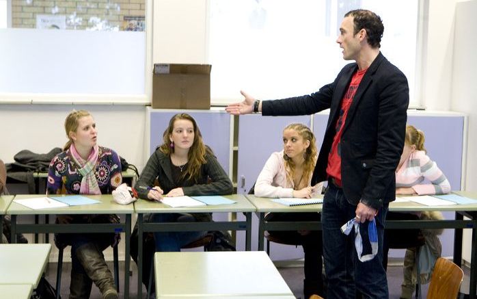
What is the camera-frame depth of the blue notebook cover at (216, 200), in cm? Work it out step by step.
Opposite edges: (192, 197), (235, 202)
Physical size across the view: about 26.4 cm
Size in the image = sqrt((235 - 192)^2 + (202 - 197)^2) = 43 px
Focal length: about 680 px
Distance = focal length * physical size / size in the image = 680 * 26.4 / 43 = 417.5 cm
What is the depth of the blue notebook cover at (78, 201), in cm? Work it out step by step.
Opposite edges: (55, 200), (98, 200)
Physical size across the view: about 25.3 cm
Size in the image = 98 - 55 = 43 px
Distance = focal length * physical size / size in the image = 680 * 25.3 / 43 = 400.1 cm
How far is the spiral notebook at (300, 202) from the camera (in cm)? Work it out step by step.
Opposite edges: (272, 201), (322, 201)
Physical size across the view: about 30.5 cm
Size in the image = 322 - 272 = 50 px
Distance = focal length * physical size / size in the image = 680 * 30.5 / 50 = 414.8 cm
